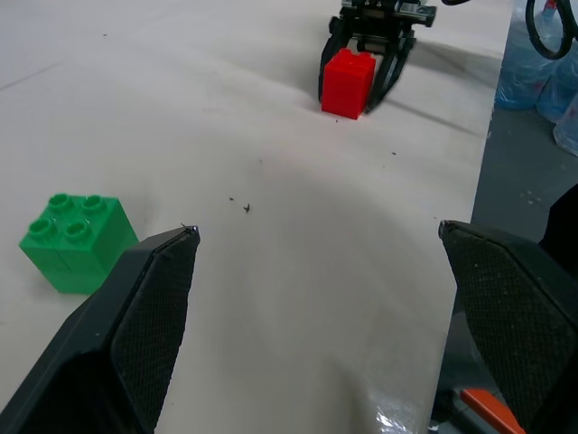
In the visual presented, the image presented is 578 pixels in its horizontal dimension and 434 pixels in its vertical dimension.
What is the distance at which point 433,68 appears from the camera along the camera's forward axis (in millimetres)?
340

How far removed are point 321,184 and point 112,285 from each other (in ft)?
0.561

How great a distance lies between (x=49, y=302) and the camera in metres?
0.171

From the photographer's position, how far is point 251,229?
0.657 feet

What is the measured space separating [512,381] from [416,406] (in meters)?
0.082

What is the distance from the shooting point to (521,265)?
70 millimetres

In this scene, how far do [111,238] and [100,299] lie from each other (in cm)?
10.7

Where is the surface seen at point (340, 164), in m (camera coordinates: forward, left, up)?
(0.241, -0.034, 0.036)

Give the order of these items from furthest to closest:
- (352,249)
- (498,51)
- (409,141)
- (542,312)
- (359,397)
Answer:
(498,51)
(409,141)
(352,249)
(359,397)
(542,312)

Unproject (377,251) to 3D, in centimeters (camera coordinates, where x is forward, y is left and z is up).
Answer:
(19.0, -4.7, -1.8)

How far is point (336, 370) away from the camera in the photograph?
0.149 m

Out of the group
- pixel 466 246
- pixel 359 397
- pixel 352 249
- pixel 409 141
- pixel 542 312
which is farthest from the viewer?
pixel 409 141

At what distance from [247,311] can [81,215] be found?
0.279ft

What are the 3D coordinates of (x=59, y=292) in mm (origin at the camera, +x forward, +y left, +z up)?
(174, 114, -37)

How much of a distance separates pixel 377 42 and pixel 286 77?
8.4 centimetres

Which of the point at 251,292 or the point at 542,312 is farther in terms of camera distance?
the point at 251,292

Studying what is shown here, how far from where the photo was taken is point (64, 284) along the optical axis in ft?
0.545

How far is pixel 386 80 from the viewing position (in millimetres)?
283

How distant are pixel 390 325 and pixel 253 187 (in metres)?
0.115

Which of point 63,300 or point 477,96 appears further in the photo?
point 477,96

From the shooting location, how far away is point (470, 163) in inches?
9.72

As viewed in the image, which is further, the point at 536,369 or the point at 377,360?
the point at 377,360

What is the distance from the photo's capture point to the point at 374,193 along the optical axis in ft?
0.729
